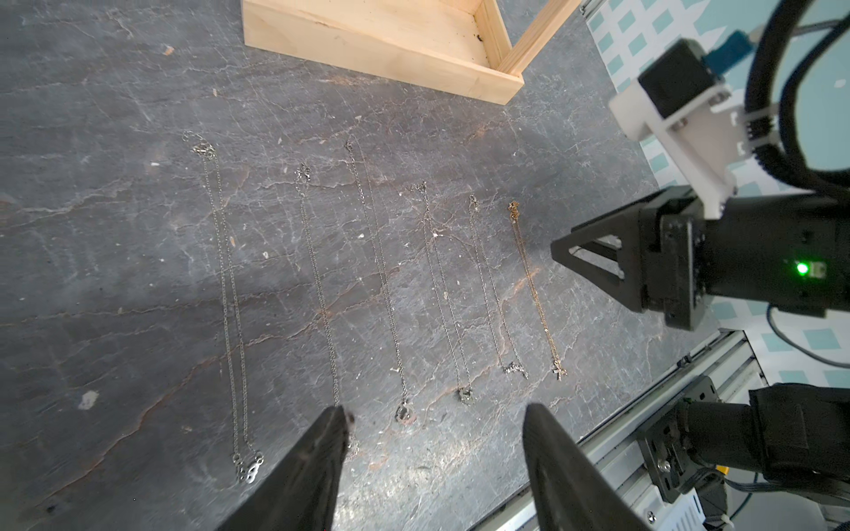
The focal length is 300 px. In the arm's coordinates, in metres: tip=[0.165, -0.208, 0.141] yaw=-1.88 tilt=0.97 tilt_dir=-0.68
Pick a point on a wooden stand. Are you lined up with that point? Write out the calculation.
Wooden stand: at (352, 32)
Going straight down, the gripper lands at: (339, 408)
Error right in the picture ≈ -0.031 m (as if seen from straight overhead; perspective puts the point's pixel right of the landing spot)
Error up in the picture ≈ 0.282 m
Picture right, in the arm's axes = (cos(yaw), sin(yaw)) = (cos(-1.88), sin(-1.88)) = (-0.304, -0.953)
Picture up, in the arm's axes = (-sin(yaw), cos(yaw)) = (0.953, -0.304)
Move = error right × picture right + error up × picture up = -0.031 × (-0.304, -0.953) + 0.282 × (0.953, -0.304) = (0.278, -0.056) m
Target = tip + move = (0.165, -0.208) + (0.278, -0.056) = (0.443, -0.264) m
Distance to move = √(0.278² + (-0.056)²) = 0.284 m
Lined up (within 0.02 m)? 0.284 ≥ 0.02, so no
